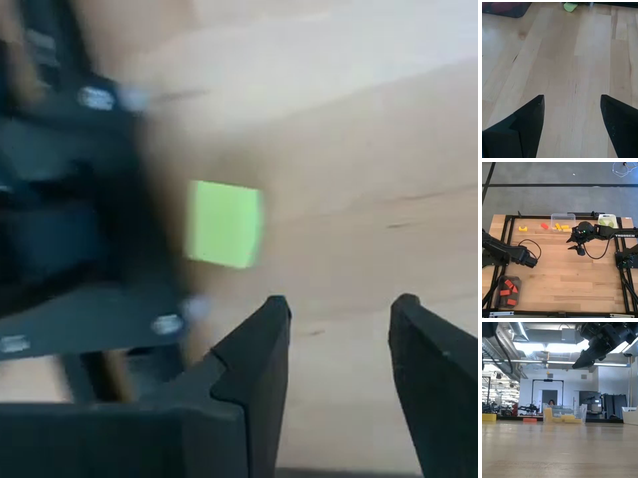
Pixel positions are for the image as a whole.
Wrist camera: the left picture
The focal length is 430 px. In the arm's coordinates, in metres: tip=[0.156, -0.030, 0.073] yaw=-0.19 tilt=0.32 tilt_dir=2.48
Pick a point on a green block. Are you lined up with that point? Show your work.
Green block: pixel (224, 222)
Spot straight below the gripper: (368, 251)
Gap right in the image ≈ -0.061 m
Gap up in the image ≈ 0.012 m
Image right, in the arm's axes = (cos(yaw), sin(yaw)) = (cos(-0.19), sin(-0.19)) = (0.982, -0.189)
Image up, in the arm's axes = (-sin(yaw), cos(yaw)) = (0.189, 0.982)
Move = gap right × image right + gap up × image up = -0.061 × (0.982, -0.189) + 0.012 × (0.189, 0.982) = (-0.058, 0.023) m
Goal = tip + move = (0.156, -0.030) + (-0.058, 0.023) = (0.098, -0.007) m
Length of the move = √((-0.058)² + 0.023²) = 0.062 m
Lined up (within 0.02 m)? 0.062 ≥ 0.02, so no
